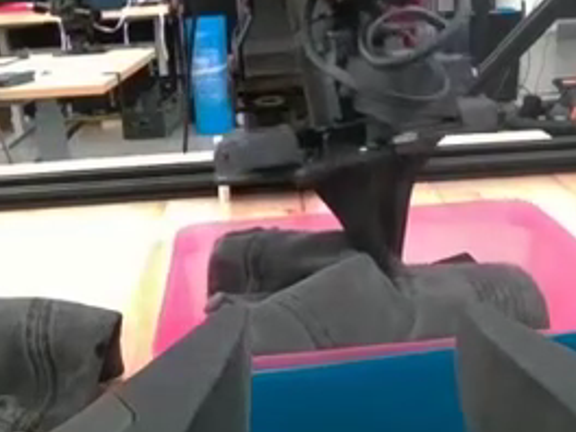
nearer of point (70, 195) and point (289, 302):
Point (289, 302).
camera depth of point (114, 265):
63 cm.
point (465, 149) vs point (64, 330) depth delta:
41 cm.
point (118, 398) distance from viewpoint:
7 cm.
range to point (524, 44):
79 cm.
